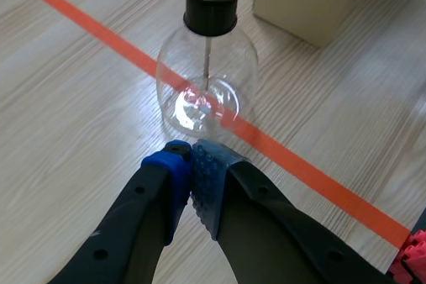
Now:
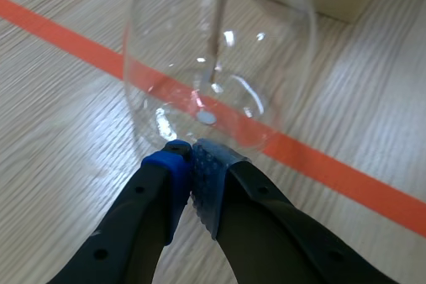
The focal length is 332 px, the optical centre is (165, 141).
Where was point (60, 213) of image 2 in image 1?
[118, 155]
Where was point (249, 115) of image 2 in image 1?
[232, 110]
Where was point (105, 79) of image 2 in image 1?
[149, 79]
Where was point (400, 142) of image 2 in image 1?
[321, 135]
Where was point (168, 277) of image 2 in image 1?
hidden
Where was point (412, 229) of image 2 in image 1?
[306, 185]
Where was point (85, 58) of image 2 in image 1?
[137, 64]
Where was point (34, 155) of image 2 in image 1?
[106, 123]
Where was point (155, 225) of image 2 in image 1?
on the gripper
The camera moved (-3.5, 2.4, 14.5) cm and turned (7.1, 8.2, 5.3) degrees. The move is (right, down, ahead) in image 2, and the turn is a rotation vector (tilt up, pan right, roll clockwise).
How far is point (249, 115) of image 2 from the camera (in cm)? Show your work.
Match in image 1: (232, 110)
Lens distortion: small
Corrected for the turn = (232, 110) rotated by (-7.1, -8.2, -5.3) degrees = (182, 148)
Parallax in x = 182 - 249 = -67 px
Pixels from centre = 182 - 165 = 17 px
Depth = (focal length · move right - pixels from centre · move ahead) / parallax = (332 · (-3.5) - 17 · 14.5) / (-67) = (-1162 - 246.5) / (-67) = -1408.5 / (-67) = 21.0 cm
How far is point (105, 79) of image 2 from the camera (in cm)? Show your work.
Match in image 1: (149, 79)
Lens distortion: small
Corrected for the turn = (149, 79) rotated by (-7.1, -8.2, -5.3) degrees = (98, 124)
Parallax in y = 124 - 79 = 45 px
Pixels from centre = 124 - 141 = -17 px
Depth = (focal length · move down - pixels from centre · move ahead) / parallax = (332 · 2.4 - (-17) · 14.5) / 45 = (796.8 - (-246.5)) / 45 = 1043.3 / 45 = 23.2 cm
